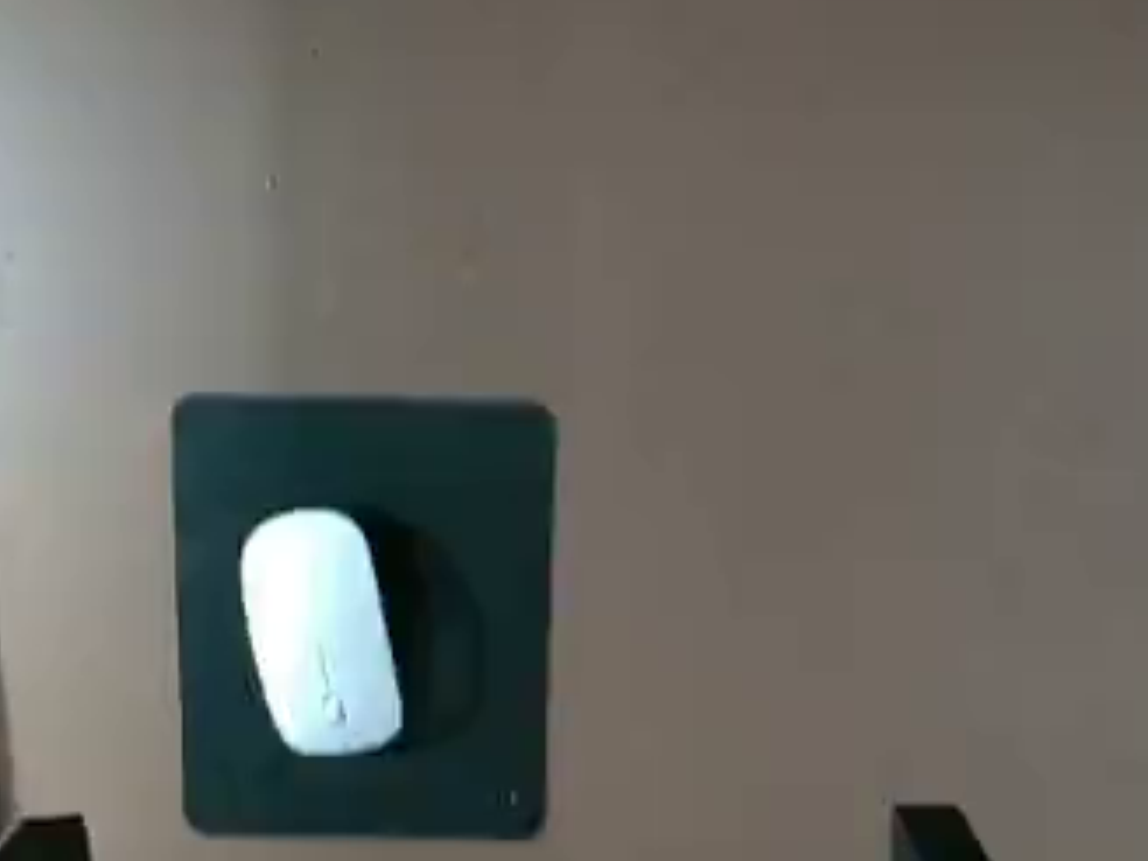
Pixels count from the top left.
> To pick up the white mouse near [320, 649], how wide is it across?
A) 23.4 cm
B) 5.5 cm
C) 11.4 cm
B
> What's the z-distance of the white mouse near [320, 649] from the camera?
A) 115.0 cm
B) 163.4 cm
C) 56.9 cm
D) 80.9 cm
C
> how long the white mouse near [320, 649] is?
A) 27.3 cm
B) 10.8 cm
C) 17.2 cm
B
